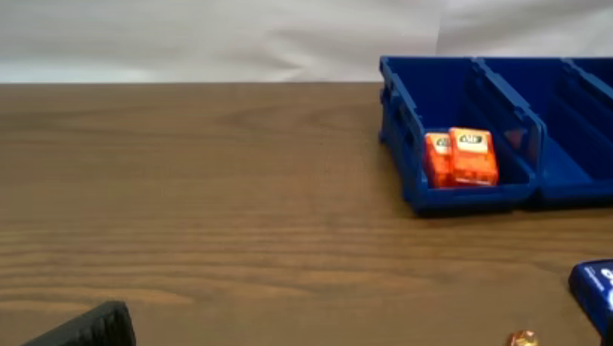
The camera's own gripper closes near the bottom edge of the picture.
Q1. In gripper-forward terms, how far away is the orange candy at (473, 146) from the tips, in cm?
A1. Looks like 30.0 cm.

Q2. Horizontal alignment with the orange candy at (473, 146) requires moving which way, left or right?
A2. Right, I think.

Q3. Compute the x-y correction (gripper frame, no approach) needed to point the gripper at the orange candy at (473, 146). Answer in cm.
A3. Move the gripper 7.7 cm to the right and 9.8 cm down.

